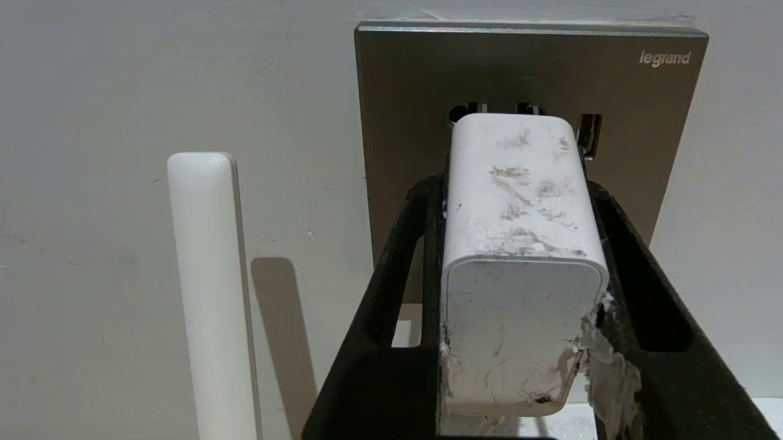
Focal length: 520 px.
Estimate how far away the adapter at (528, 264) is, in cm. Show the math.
Physical size ≈ 3.0 cm
Endpoints: (442, 261), (607, 268)
Size in the image = √((607 - 442)² + (268 - 261)²) = 165 px
Distance = focal length · physical size / size in the image = 520 · 3.0 / 165 = 9.5 cm
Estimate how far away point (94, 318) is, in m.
0.17
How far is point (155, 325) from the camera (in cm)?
17.3
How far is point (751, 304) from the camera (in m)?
0.18
